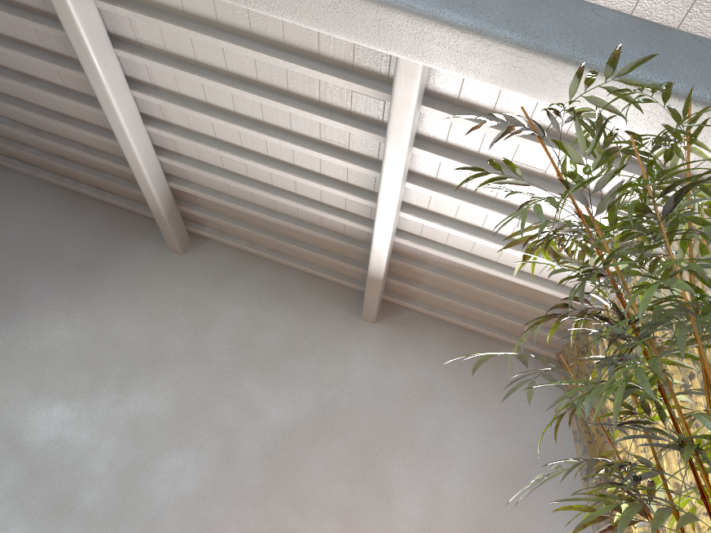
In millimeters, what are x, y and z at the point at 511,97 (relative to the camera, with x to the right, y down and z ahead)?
(822, -891, 3799)

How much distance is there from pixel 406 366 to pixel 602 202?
468 cm

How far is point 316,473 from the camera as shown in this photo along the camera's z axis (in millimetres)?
6373

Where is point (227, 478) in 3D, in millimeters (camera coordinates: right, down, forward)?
(-1115, 1848, 6330)

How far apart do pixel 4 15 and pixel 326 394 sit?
12.9 feet

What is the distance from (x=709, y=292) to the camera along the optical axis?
11609mm

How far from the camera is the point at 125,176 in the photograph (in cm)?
660

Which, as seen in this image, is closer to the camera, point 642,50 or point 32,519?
point 642,50

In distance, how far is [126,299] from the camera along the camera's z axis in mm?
6946

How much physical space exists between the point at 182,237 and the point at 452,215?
117 inches

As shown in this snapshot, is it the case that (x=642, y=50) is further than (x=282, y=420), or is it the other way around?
(x=282, y=420)

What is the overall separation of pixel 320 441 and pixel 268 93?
3302mm

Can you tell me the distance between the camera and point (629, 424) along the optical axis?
6.70 feet

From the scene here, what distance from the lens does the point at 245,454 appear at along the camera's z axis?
21.1 ft

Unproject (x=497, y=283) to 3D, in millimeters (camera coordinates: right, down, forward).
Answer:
(1149, 139, 5835)

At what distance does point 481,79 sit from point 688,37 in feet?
2.55

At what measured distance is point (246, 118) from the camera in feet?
16.2

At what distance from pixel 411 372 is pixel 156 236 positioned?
285 centimetres

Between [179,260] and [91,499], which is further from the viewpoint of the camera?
[179,260]

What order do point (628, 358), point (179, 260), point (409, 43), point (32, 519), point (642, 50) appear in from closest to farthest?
point (628, 358) < point (642, 50) < point (409, 43) < point (32, 519) < point (179, 260)

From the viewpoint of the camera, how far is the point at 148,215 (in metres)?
7.04

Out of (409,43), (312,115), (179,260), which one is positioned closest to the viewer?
(409,43)

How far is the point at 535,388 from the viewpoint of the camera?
22.1 feet
